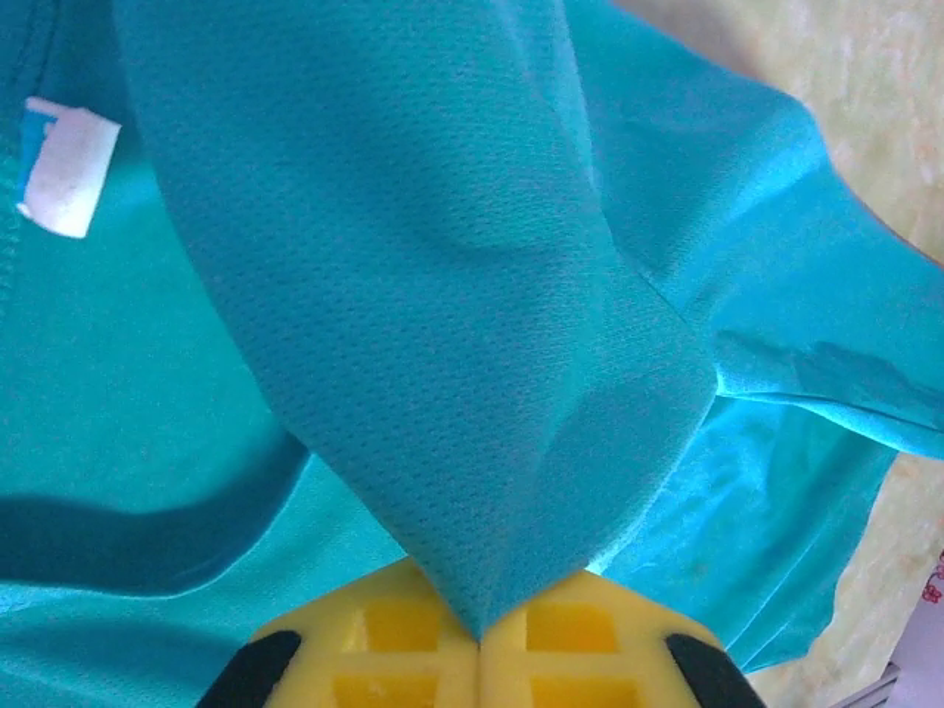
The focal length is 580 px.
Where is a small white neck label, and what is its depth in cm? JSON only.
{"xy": [67, 165], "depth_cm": 12.1}
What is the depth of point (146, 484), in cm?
15.3
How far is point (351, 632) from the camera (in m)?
0.07
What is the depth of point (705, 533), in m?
0.32
